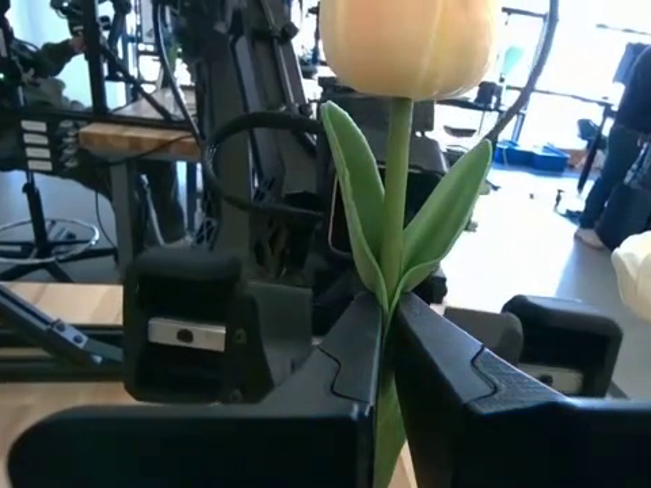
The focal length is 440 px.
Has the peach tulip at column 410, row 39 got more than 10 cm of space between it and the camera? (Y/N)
N
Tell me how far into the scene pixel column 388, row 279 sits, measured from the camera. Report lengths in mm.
101 mm
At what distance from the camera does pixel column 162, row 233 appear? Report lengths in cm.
180.7 cm
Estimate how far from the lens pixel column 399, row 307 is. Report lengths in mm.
95 mm
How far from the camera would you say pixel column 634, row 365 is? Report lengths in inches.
75.4 in
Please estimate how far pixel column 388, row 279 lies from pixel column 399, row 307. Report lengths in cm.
0.8 cm
